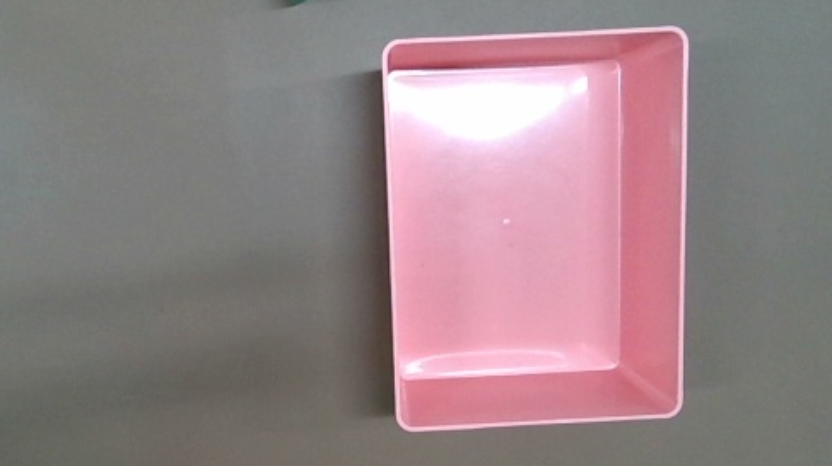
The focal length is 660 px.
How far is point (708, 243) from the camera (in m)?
0.632
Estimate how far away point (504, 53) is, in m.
0.563
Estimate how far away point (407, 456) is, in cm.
66.3
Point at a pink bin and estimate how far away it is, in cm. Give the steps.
Pixel: (535, 145)
Opposite edges: (391, 235), (684, 223)
Span in pixels = sqrt((684 - 391)^2 + (235 - 223)^2) = 293 px
True span: about 25.2 cm
Distance from the camera = focal length * true span / span in pixels = 660 * 25.2 / 293 = 56.8 cm
